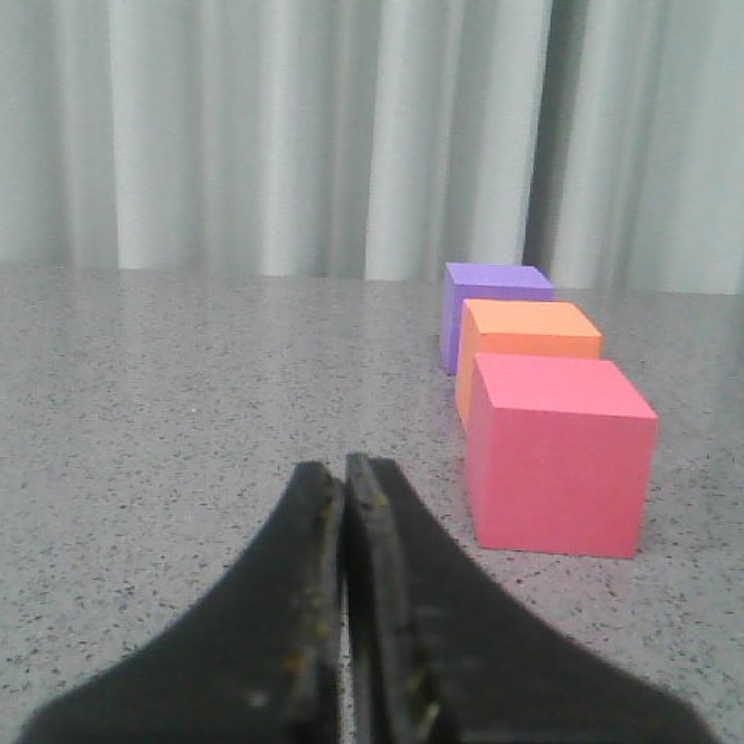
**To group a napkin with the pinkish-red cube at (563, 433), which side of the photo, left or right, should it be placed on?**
right

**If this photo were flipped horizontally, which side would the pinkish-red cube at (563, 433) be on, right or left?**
left

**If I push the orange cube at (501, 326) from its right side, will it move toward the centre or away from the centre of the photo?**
toward the centre

